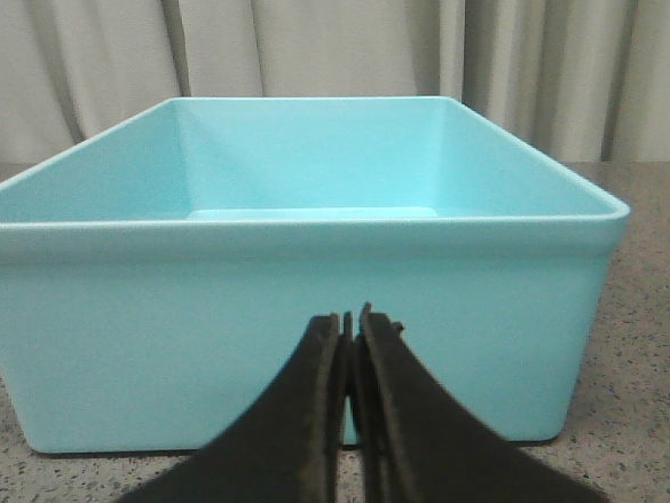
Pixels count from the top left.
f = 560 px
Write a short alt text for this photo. A light turquoise bin sits on a speckled brown surface in front of pale curtains, with dark gripper fingers in the foreground.
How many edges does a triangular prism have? Nine edges
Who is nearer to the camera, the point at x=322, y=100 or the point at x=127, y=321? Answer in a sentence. Comparing how far the point at x=322, y=100 and the point at x=127, y=321 are from the camera, the nearer is the point at x=127, y=321.
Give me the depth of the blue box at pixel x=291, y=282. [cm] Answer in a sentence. From where the picture was taken, the blue box at pixel x=291, y=282 is about 19.8 centimeters away.
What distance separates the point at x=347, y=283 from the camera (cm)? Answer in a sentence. In camera coordinates, the point at x=347, y=283 has a depth of 19.9 centimeters.
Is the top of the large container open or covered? Open, with no lid
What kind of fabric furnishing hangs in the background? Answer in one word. Curtain
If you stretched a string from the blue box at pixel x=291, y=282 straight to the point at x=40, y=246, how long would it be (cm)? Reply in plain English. Straight-line distance, the blue box at pixel x=291, y=282 to the point at x=40, y=246: 8.3 centimeters.
